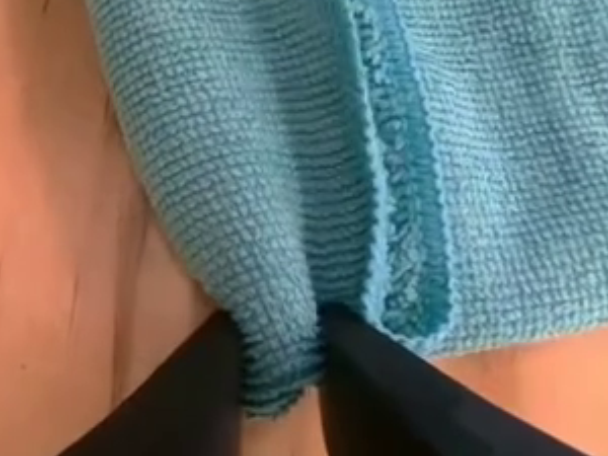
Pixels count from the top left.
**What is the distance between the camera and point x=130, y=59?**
It's about 98 millimetres away.

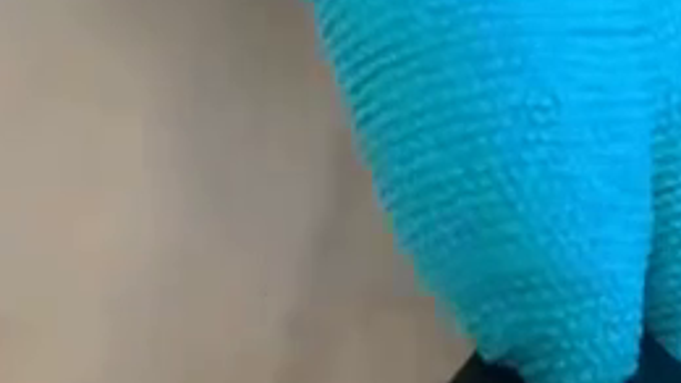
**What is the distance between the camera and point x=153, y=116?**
It's about 105 millimetres away.

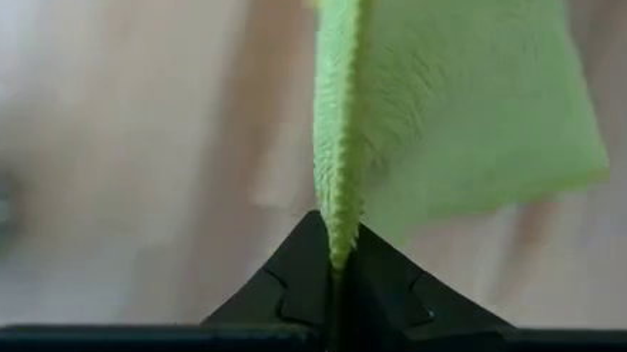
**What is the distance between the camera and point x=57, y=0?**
It's about 265 millimetres away.

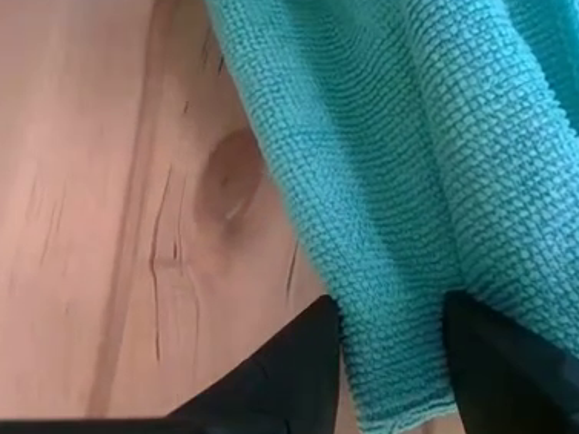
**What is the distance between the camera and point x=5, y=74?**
It's about 132 millimetres away.

